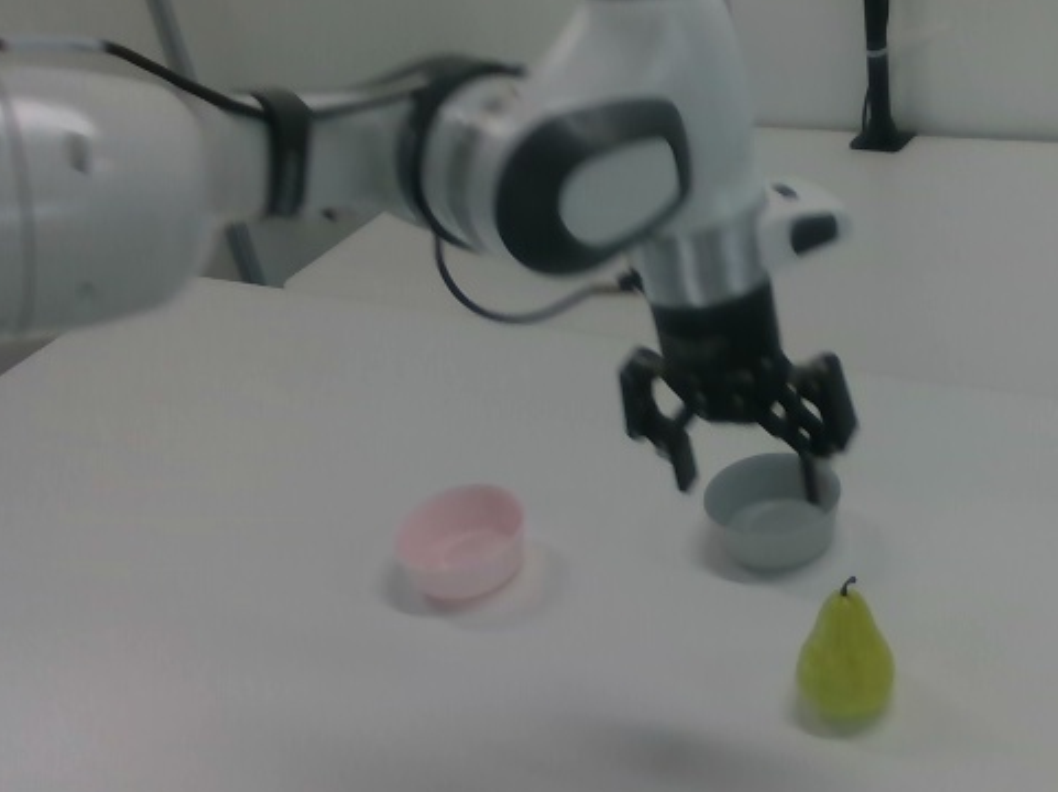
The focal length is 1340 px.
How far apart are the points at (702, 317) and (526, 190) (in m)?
0.159
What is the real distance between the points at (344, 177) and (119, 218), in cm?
20.0
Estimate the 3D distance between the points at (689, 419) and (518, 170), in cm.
25.0
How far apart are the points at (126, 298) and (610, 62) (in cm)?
26.0
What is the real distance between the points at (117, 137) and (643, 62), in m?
0.259
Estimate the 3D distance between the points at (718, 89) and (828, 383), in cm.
19.5
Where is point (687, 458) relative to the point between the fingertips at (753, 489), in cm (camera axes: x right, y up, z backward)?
-4.4, 2.0, -0.6
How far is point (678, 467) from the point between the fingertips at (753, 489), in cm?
5.2
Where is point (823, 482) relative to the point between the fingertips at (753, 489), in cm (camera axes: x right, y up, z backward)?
4.3, 0.6, 3.6
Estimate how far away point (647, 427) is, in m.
0.875
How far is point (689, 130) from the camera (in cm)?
69.4
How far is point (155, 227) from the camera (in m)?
0.524
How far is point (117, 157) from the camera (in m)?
0.512
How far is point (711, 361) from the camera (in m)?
0.782
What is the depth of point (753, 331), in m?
0.780
